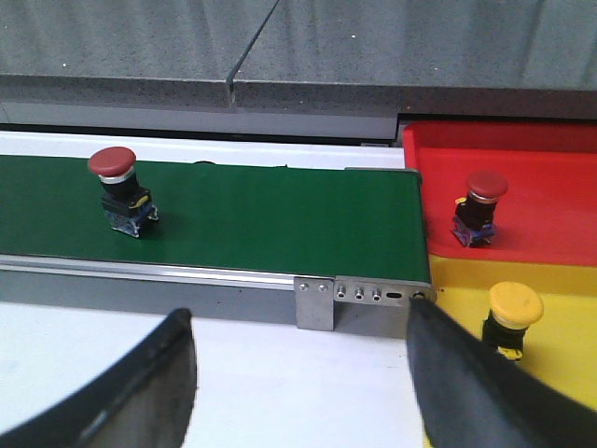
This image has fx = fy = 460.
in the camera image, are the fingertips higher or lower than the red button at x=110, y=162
The fingertips are lower in the camera image.
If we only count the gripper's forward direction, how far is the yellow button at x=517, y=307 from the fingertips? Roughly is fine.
19 cm in the pointing direction.
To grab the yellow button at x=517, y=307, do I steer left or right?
The yellow button at x=517, y=307? right.
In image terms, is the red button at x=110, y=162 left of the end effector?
yes
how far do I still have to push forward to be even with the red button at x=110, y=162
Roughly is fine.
27 cm from the fingertips.
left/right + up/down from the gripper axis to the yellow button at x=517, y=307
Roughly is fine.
Move the gripper 16 cm right and 11 cm down.
